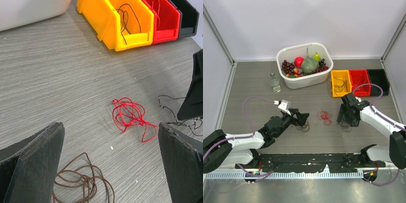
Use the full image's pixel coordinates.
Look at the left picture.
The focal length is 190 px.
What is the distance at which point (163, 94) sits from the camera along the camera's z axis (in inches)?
15.79

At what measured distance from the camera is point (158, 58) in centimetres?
47.0

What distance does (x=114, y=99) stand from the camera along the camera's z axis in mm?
338

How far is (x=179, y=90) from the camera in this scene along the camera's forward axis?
43.1 cm

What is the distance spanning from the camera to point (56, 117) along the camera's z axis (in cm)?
27.7

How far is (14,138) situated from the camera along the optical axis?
0.240 meters

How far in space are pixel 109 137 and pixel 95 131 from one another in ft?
0.078

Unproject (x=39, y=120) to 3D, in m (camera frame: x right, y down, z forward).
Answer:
(-0.087, 0.027, 0.264)

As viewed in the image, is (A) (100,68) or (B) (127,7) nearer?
(A) (100,68)

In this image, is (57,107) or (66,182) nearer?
(66,182)

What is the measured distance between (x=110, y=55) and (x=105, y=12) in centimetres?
8.4

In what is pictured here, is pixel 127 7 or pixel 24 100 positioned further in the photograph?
pixel 127 7

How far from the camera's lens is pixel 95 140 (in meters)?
0.280

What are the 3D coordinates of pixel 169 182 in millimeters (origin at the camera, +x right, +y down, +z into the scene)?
(45, 54, 117)

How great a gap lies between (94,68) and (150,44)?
0.166 metres

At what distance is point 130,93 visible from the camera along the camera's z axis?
0.363m

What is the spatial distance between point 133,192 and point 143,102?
6.69 inches
